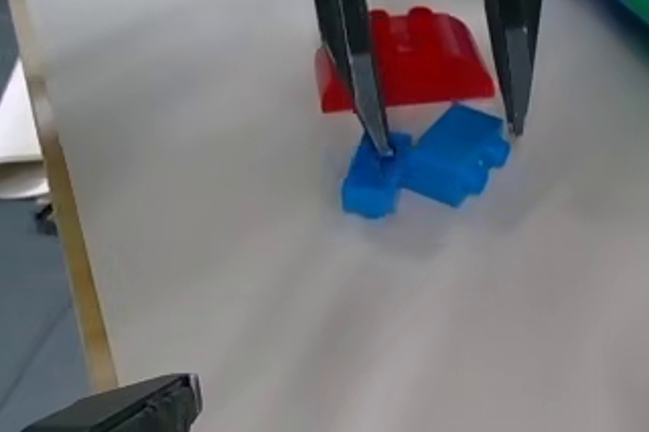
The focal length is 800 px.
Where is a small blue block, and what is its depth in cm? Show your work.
Pixel: (447, 169)
Opposite edges: (427, 133), (488, 180)
Span in the image = sqrt((488 - 427)^2 + (180 - 133)^2) = 77 px
Actual span ≈ 2.5 cm
Depth = focal length * actual span / span in the image = 800 * 2.5 / 77 = 26.0 cm
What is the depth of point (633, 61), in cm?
30.6
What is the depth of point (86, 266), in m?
0.232
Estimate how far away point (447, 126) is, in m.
0.257
